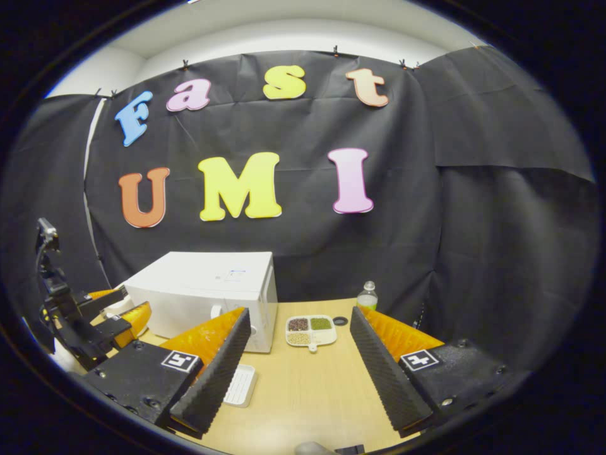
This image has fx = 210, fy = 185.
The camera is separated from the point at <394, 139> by 0.74 m.
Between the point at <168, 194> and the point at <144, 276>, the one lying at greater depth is the point at <168, 194>.
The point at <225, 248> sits 0.83 m from the camera.
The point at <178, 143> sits 0.70 m from the camera.
